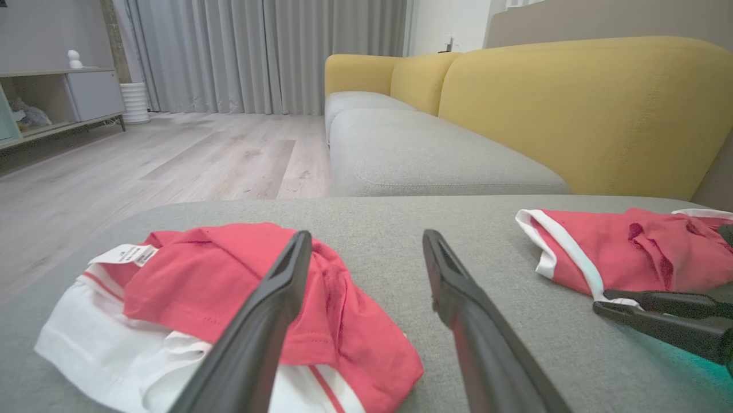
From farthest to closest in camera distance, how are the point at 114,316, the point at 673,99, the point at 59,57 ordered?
1. the point at 59,57
2. the point at 673,99
3. the point at 114,316

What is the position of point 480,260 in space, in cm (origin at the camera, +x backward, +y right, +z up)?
(-28.6, 11.6, -4.2)

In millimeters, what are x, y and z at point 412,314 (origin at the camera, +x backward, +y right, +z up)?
(-221, 36, -75)

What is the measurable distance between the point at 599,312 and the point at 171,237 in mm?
376

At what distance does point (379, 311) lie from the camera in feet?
0.624

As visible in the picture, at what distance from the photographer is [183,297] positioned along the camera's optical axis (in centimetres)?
18.7

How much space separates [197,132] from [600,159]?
2.669 metres

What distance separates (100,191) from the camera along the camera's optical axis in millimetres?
1258

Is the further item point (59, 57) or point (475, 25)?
point (59, 57)

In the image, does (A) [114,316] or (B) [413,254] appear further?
(B) [413,254]

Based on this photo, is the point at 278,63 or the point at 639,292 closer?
the point at 639,292

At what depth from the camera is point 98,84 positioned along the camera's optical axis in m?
1.936

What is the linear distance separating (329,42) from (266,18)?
27.46 inches

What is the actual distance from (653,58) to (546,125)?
0.907 ft

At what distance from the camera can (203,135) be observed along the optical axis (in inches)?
89.57

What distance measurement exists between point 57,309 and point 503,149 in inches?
37.04

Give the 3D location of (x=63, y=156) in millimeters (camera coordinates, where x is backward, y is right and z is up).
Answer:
(-1678, -1925, 401)

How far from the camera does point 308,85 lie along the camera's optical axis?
3299 mm

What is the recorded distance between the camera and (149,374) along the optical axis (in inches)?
6.31

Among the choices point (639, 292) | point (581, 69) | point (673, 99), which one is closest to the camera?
point (639, 292)

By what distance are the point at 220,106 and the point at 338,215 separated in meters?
3.573

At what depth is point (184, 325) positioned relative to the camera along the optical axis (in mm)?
176

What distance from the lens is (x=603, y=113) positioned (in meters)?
0.644
